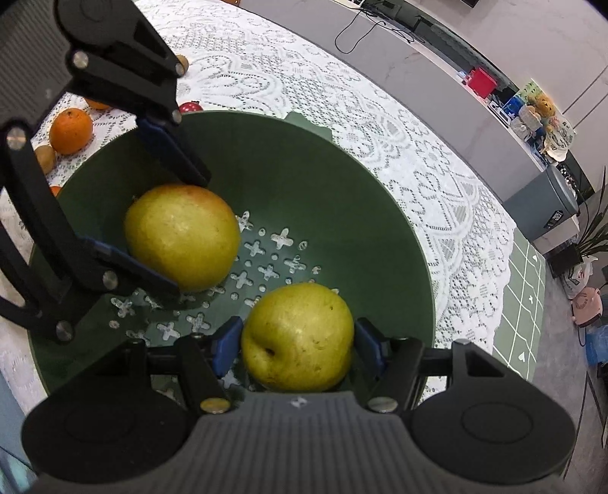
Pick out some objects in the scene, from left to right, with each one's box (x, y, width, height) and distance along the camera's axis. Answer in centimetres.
green colander: [31, 111, 403, 281], 19.5 cm
red box: [466, 68, 31, 31], 101.4 cm

